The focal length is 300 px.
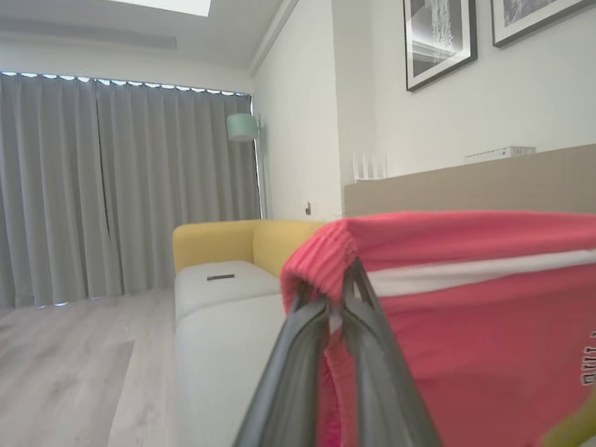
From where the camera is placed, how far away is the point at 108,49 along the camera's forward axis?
3.055 metres

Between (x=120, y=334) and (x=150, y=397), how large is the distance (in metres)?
0.923

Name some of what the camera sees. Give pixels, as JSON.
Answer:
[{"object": "garment", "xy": [494, 310]}]

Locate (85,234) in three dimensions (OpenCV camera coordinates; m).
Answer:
(-1.984, 0.111, 3.033)

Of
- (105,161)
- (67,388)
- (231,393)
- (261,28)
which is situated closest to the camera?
(231,393)

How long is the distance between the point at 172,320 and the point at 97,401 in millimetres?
966

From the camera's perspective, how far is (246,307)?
1.255 metres

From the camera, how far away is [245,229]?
8.681ft

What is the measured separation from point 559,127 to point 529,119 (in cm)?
11.7

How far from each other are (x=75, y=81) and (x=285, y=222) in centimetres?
250.8

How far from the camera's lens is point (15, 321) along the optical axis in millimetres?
2450

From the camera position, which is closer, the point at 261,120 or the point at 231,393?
the point at 231,393

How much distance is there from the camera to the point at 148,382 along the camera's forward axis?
1423 mm

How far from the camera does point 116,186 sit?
3126 mm

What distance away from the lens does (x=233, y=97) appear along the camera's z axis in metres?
3.535

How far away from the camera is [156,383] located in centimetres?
140.4

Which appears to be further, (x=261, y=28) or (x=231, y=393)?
(x=261, y=28)

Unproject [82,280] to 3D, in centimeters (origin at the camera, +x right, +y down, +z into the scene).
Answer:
(-203.5, 54.9, 305.0)
